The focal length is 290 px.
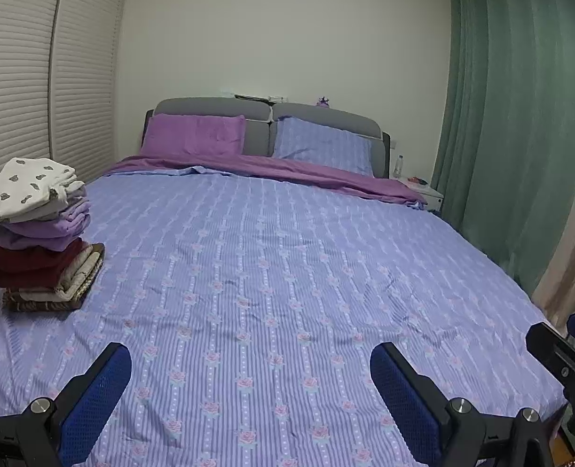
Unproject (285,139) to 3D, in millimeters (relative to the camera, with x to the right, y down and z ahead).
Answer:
(-5, -671, 1993)

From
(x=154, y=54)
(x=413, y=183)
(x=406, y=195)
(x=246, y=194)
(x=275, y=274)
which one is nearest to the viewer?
(x=275, y=274)

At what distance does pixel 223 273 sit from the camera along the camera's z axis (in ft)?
1.990

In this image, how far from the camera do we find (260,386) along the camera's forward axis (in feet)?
1.255

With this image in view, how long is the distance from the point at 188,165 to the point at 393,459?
1.411 meters

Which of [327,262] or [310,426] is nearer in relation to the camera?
[310,426]

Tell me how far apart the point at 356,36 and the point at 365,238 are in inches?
84.51

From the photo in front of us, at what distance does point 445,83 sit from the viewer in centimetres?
218.6

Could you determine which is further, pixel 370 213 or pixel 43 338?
pixel 370 213

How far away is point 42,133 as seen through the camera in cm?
124.0

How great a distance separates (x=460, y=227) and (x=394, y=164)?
834 millimetres

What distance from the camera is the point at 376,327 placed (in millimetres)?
530

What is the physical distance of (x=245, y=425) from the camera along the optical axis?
1.058 ft

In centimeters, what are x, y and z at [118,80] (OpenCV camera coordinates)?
(-144.6, -143.5, 202.3)

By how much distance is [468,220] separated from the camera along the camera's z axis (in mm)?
1974

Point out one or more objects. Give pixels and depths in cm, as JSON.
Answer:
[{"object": "bed", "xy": [278, 273], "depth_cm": 64.0}]

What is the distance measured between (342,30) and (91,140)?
228.5cm

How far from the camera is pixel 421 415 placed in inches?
2.59
